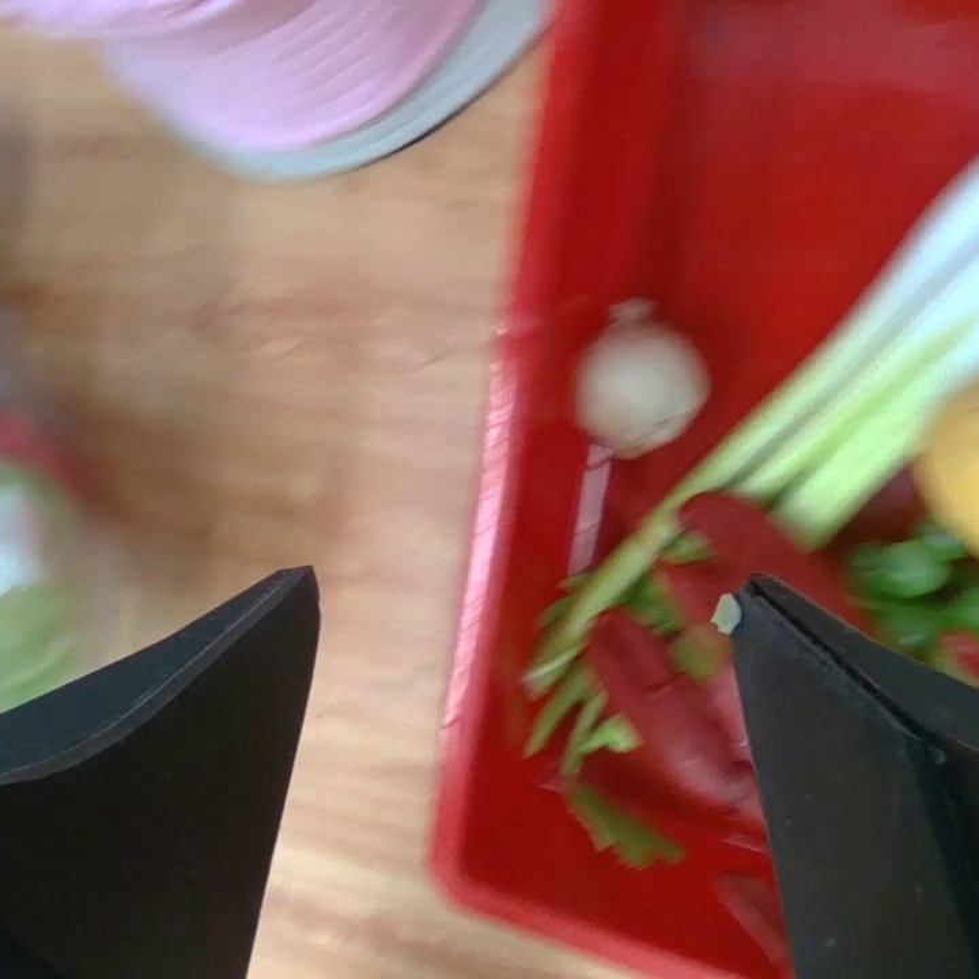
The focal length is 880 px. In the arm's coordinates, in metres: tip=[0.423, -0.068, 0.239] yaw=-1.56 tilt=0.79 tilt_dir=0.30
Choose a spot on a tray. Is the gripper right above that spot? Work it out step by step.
Tray: pixel (766, 124)
Spot straight below the gripper: (673, 460)
Error right in the image ≈ 0.033 m
Error up in the image ≈ 0.127 m
Image right, in the arm's axes = (cos(yaw), sin(yaw)) = (cos(-1.56), sin(-1.56)) = (0.011, -1.000)
Image up, in the arm's axes = (-sin(yaw), cos(yaw)) = (1.000, 0.011)
Move = error right × image right + error up × image up = 0.033 × (0.011, -1.000) + 0.127 × (1.000, 0.011) = (0.127, -0.032) m
New position = tip + move = (0.423, -0.068) + (0.127, -0.032) = (0.550, -0.100) m
Distance to move = √(0.127² + (-0.032)²) = 0.131 m
Lined up (within 0.02 m)? 0.131 ≥ 0.02, so no
